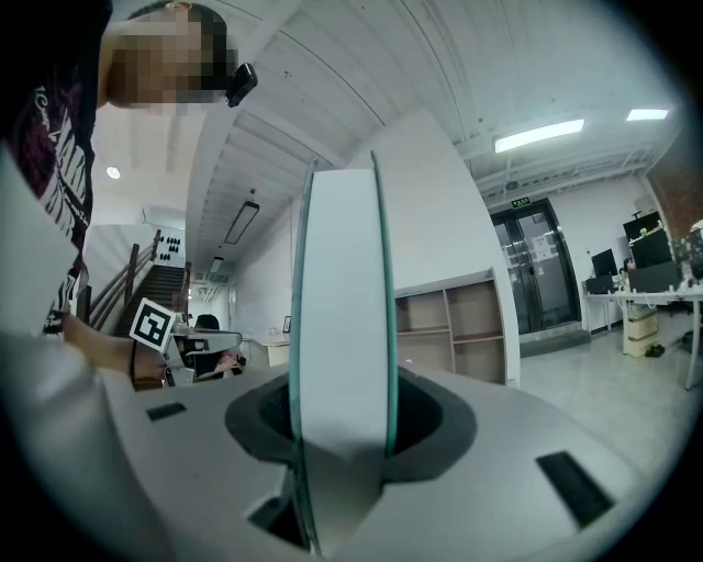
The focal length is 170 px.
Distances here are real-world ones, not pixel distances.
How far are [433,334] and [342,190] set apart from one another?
40.31 inches

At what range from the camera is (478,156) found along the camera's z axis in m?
1.494

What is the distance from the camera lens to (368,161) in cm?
134.6

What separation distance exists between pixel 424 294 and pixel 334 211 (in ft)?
3.284

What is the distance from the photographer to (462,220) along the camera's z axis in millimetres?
845

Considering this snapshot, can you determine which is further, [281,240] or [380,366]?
[281,240]

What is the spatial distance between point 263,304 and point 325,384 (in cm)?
282.7

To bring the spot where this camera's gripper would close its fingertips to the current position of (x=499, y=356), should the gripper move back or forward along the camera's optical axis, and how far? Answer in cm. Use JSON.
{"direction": "forward", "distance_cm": 54.5}

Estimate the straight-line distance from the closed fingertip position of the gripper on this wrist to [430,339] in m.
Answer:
0.990

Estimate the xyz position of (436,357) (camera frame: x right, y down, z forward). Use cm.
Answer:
(50.7, 46.7, 87.4)

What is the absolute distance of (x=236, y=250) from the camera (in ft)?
10.985

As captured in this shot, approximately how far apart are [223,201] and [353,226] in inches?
109.98

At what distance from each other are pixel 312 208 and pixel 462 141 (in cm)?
241.5

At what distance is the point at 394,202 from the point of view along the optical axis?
1.149 meters

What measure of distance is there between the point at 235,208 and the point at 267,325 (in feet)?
6.115

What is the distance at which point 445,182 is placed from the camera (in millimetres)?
914

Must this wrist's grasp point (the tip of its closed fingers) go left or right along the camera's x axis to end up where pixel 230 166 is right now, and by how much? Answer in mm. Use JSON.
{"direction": "left", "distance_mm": 1383}

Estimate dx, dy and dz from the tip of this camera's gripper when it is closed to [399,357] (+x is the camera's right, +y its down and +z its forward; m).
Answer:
(0.325, 0.471, 0.922)

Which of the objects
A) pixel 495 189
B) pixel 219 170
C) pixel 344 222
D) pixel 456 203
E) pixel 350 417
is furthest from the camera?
pixel 495 189

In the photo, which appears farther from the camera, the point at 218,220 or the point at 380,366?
the point at 218,220

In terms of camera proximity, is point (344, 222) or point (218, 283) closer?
point (344, 222)

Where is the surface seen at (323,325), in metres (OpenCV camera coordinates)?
(-0.013, 0.021, 0.073)

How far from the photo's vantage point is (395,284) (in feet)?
3.605

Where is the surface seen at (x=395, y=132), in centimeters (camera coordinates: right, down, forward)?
(39.8, -133.3, 117.7)

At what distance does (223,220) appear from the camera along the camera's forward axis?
227.1 centimetres

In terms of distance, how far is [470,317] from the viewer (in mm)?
779

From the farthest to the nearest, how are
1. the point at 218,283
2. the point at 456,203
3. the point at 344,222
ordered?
the point at 218,283, the point at 456,203, the point at 344,222
